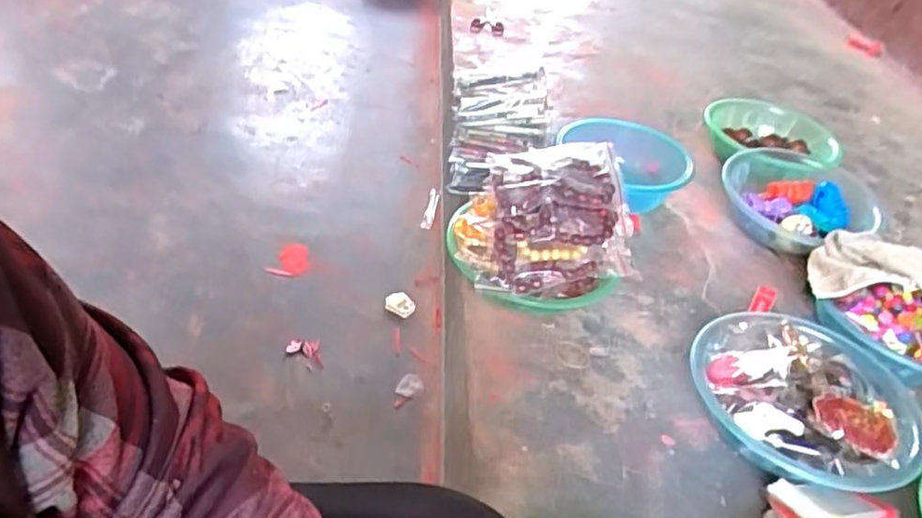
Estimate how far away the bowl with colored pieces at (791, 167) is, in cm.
103.3
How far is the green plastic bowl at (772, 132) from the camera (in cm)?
118.2
